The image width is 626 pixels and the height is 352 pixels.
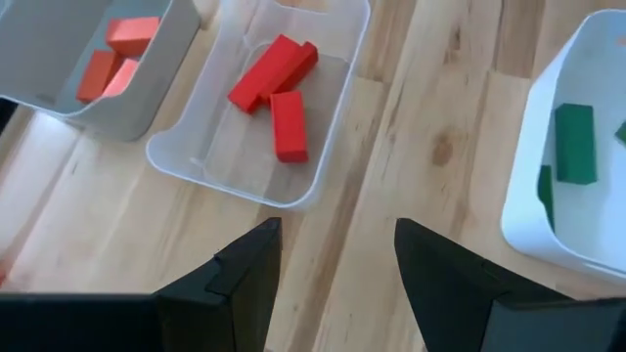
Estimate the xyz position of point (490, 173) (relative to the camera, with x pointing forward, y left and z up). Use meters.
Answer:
(0.302, -0.168, 0.005)

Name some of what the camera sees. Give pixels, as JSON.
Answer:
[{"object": "clear tray", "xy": [323, 147]}]

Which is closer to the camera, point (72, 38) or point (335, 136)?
point (335, 136)

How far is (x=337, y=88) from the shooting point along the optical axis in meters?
0.339

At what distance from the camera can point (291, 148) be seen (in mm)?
290

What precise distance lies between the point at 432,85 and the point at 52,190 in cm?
41.9

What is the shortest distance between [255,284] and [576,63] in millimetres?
364

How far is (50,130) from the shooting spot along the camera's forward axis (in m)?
0.354

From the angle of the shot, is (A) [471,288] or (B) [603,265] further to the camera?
(B) [603,265]

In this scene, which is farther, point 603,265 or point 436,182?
point 436,182

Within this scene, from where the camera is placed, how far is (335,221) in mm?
302

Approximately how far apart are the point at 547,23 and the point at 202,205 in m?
0.413

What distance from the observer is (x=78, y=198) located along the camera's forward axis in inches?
13.00

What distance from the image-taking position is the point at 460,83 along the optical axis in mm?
329

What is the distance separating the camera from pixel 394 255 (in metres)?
0.290

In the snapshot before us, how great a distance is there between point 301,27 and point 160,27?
5.87 inches

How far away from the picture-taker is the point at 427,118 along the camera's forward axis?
1.056 ft

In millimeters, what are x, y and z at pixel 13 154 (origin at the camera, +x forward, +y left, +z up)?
(350, 337, 27)
